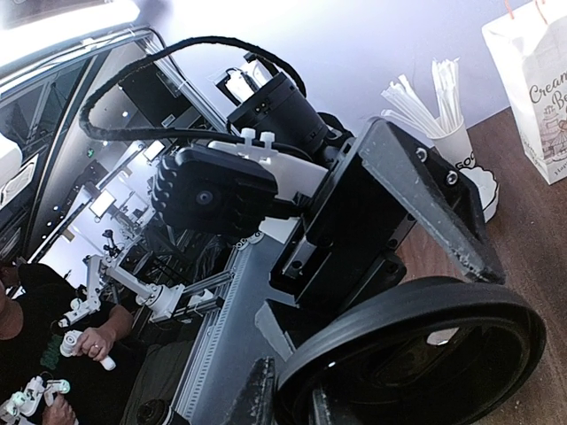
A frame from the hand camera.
The spot at pixel (x=167, y=387) is at a depth of 71.6 centimeters.
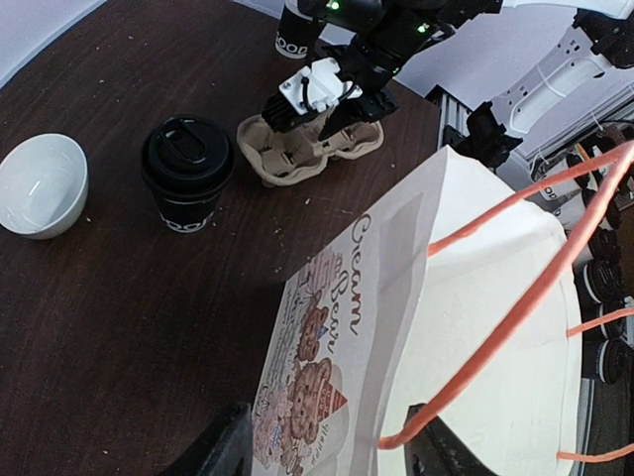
The spot at pixel (x=399, y=96) is at a depth of 59.3 centimeters.
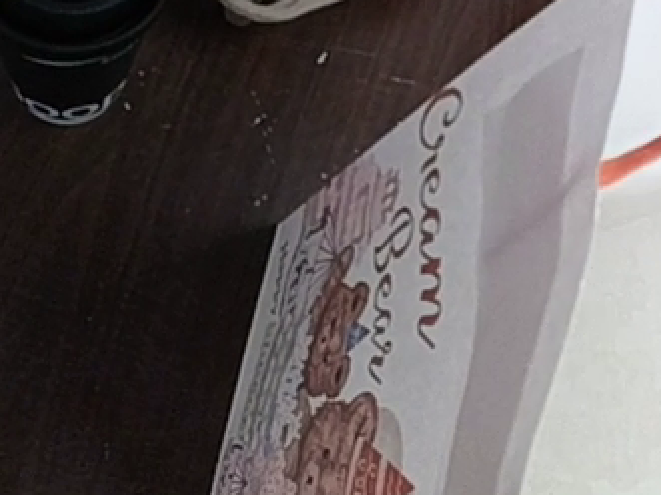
The spot at pixel (x=200, y=18) is at a depth of 38.2 centimeters.
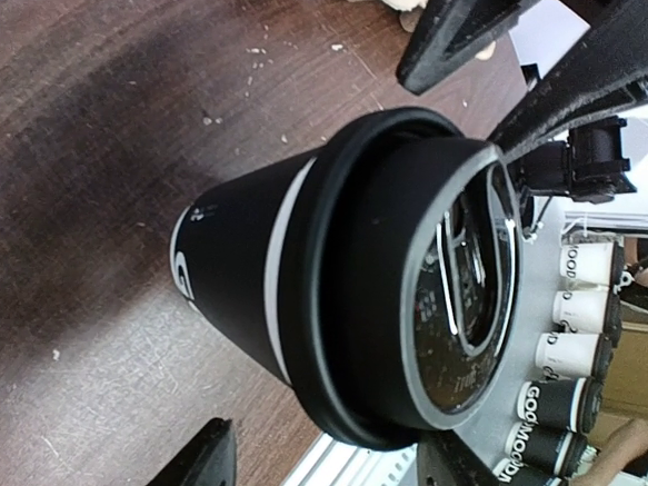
The spot at pixel (x=522, y=90) is at a depth of 45.6 centimeters.
